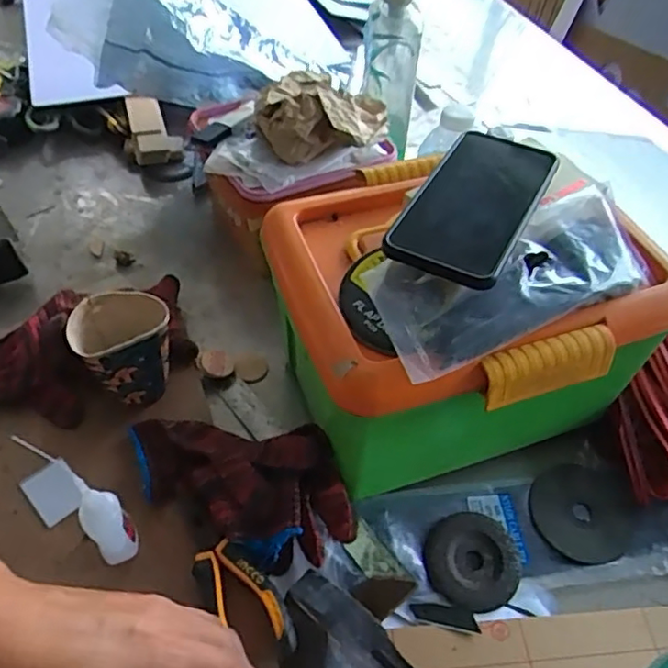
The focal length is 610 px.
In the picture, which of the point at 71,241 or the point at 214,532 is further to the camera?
the point at 71,241

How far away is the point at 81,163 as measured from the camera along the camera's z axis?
83.0 centimetres

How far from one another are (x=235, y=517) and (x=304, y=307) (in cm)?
17.4

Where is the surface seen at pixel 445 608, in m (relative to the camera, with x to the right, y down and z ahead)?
(0.087, 0.216, 0.477)

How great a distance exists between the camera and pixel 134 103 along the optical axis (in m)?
0.856

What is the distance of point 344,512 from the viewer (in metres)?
0.488

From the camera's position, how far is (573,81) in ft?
3.401

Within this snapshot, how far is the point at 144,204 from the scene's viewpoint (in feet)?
2.604

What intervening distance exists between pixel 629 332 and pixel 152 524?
398mm

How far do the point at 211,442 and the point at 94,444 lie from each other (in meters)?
0.110

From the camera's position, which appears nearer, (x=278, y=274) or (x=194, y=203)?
(x=278, y=274)

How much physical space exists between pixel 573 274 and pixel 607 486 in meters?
0.227

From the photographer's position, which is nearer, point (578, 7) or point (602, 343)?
point (602, 343)

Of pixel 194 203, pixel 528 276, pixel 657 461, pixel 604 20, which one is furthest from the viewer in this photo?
pixel 604 20

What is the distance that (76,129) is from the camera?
849mm

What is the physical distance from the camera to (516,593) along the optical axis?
0.489m

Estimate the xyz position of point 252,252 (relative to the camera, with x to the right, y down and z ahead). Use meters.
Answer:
(-0.098, -0.098, 0.732)

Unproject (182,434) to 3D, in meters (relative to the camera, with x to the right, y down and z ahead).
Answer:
(-0.129, 0.086, 0.518)

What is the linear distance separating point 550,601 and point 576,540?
5.7 centimetres

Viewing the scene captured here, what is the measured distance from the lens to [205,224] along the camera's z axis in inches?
29.86

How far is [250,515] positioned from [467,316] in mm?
228

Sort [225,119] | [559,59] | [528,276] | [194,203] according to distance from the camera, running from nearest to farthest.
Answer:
[528,276], [225,119], [194,203], [559,59]

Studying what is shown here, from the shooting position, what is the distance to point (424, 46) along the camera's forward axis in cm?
110.0
